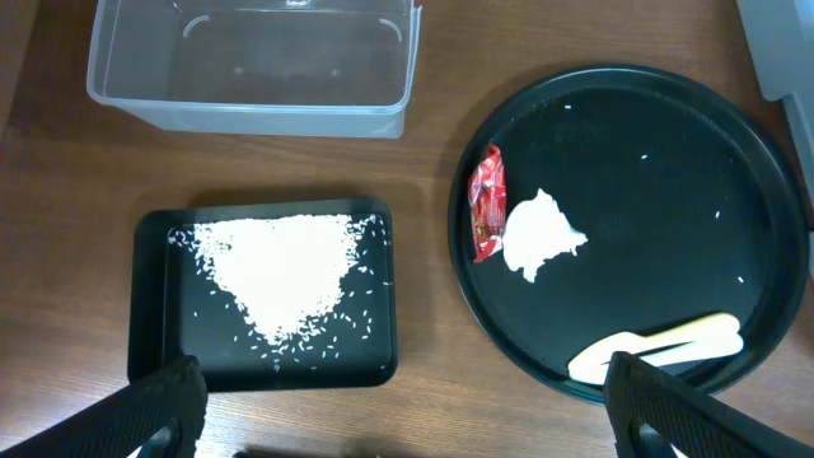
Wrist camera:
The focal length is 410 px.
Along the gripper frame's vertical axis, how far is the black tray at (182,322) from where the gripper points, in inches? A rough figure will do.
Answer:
8 inches down
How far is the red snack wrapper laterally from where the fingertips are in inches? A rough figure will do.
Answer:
3 inches to the right
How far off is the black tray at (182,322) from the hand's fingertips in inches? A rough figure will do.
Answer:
17 inches
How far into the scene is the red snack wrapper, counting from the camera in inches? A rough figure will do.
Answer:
17 inches
